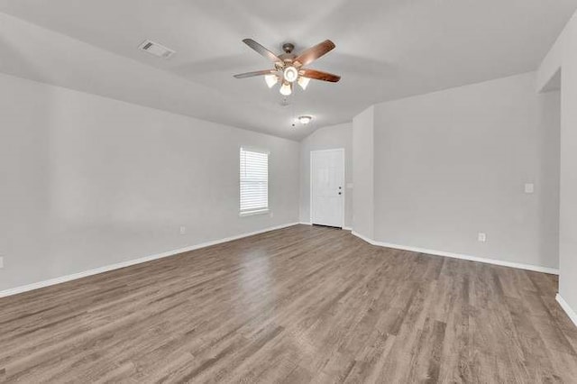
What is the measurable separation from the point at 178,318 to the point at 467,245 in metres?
4.24

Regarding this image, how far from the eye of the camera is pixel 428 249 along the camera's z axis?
4.38 metres

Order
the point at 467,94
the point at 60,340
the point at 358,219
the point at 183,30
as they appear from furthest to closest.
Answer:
the point at 358,219
the point at 467,94
the point at 183,30
the point at 60,340

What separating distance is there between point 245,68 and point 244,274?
2752mm

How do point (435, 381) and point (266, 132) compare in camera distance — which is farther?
point (266, 132)

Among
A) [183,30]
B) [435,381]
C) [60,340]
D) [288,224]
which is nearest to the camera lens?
[435,381]

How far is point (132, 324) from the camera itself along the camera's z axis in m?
2.24

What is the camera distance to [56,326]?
7.32 feet

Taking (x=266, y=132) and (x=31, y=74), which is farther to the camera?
(x=266, y=132)

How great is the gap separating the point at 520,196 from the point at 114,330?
5168 mm

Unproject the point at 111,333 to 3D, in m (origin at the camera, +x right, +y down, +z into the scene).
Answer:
(-1.48, 1.18, 2.13)

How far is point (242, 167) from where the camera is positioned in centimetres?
586

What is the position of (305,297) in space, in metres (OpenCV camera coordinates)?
(0.18, 1.15, 2.77)

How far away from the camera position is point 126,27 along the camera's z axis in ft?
8.09

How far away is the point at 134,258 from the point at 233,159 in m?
2.69

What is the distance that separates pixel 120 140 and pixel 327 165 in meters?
4.73

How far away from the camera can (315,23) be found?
2422 mm

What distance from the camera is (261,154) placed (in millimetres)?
6316

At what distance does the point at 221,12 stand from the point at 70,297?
335 cm

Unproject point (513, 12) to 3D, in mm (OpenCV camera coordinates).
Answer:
(2035, -1627, 2297)

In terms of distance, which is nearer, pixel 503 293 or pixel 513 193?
pixel 503 293

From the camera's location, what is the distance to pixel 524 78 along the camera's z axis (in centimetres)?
357

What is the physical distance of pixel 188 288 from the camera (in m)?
3.03
